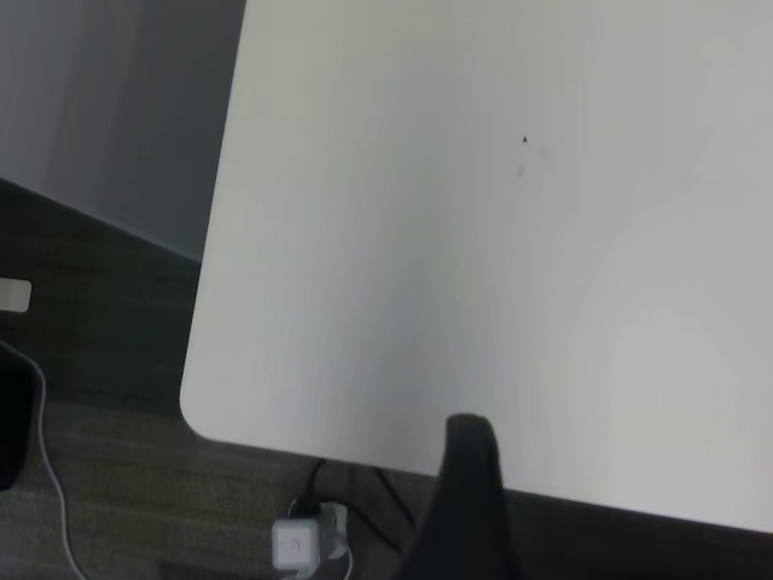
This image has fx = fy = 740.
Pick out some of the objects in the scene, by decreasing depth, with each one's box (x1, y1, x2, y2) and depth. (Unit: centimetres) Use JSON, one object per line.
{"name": "white plastic object", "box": [0, 278, 31, 313], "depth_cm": 152.7}
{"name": "black object", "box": [0, 341, 35, 491], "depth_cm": 145.7}
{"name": "white plastic object", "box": [322, 503, 349, 559], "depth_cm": 133.5}
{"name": "white plastic object", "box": [272, 518, 320, 570], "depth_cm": 121.2}
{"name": "white power adapter", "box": [272, 503, 353, 580], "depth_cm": 121.0}

